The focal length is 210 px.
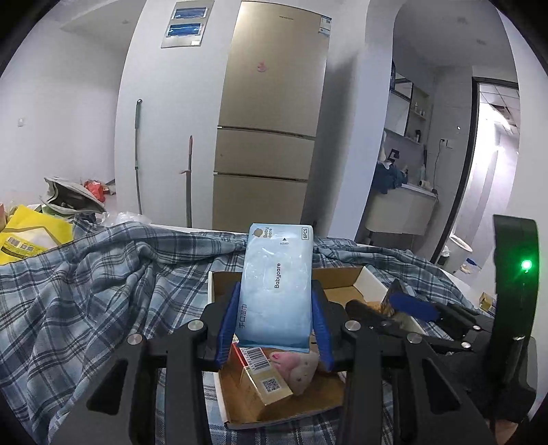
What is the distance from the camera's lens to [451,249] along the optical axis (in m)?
1.739

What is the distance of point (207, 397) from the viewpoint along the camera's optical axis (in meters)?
0.142

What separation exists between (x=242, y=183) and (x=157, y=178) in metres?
0.829

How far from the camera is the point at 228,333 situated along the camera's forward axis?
3.22 inches

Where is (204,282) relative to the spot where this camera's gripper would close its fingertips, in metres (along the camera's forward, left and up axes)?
(0.162, 0.102, -0.041)

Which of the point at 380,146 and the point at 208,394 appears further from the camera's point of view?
the point at 380,146

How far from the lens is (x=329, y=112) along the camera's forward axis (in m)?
1.393

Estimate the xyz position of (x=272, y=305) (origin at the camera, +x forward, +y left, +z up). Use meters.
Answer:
(0.103, 0.001, -0.038)

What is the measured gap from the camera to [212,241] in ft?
1.122

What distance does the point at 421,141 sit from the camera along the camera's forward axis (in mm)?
1620

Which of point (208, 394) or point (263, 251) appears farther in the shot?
point (208, 394)

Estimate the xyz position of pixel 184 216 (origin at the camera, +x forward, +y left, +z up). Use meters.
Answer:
(1.612, 0.726, 0.117)

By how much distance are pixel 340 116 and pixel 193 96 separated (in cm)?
106.1

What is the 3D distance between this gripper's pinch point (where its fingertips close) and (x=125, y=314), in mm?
182

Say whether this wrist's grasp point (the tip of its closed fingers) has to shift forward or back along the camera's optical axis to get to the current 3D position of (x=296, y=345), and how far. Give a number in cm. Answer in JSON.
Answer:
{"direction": "back", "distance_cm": 3.4}

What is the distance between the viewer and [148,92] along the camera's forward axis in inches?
43.90

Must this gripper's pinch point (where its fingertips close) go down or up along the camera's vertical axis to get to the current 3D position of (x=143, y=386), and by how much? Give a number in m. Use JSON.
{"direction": "down", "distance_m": 0.017}

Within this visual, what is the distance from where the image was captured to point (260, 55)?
0.793 meters

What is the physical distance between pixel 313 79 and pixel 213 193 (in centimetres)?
83.0

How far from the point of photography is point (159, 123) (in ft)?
4.111

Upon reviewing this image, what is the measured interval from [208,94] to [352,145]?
1064 millimetres

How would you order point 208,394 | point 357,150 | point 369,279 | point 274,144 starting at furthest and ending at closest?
point 357,150, point 274,144, point 369,279, point 208,394

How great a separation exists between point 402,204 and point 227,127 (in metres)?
1.352

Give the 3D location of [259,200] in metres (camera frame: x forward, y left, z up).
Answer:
(1.156, 0.081, 0.170)

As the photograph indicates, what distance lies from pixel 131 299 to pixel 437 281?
1.669 feet

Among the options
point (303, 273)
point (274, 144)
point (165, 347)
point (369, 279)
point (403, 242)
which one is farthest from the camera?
point (403, 242)

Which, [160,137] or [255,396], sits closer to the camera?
[255,396]
